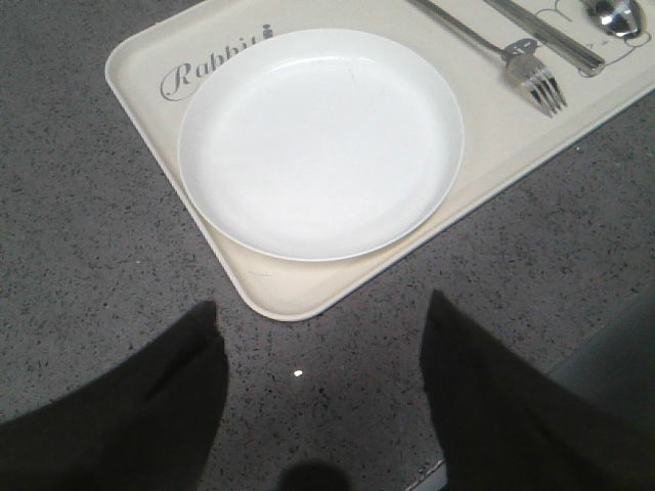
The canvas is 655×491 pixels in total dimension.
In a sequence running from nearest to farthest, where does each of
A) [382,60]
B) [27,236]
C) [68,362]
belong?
[68,362] → [27,236] → [382,60]

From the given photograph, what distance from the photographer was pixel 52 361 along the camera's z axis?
0.932ft

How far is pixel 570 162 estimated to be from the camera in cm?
31.9

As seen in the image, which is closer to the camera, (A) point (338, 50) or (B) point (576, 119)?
(B) point (576, 119)

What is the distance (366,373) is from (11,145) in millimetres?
296

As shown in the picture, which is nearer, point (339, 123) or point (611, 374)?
point (611, 374)

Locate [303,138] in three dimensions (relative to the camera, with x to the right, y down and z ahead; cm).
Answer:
(-1.7, -5.7, 34.1)

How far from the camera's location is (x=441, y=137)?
0.327 m

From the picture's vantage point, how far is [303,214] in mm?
313

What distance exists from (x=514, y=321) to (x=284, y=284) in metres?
0.130

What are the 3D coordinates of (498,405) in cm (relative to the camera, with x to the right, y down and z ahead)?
(2.8, 3.0, 8.2)

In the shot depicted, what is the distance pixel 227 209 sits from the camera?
316 millimetres

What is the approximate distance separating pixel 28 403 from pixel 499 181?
0.987ft

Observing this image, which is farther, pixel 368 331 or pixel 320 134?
pixel 320 134

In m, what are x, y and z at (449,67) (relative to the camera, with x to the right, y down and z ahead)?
(0.088, -0.112, 0.363)

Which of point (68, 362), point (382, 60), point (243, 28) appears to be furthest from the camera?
point (243, 28)

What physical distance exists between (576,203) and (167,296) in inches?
9.91

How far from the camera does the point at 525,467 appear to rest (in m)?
0.074

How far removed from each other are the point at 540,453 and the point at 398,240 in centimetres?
23.2

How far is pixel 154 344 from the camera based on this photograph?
92 millimetres

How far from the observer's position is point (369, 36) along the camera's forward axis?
1.190ft

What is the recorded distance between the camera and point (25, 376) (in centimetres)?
28.1

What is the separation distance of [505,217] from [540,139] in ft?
0.212
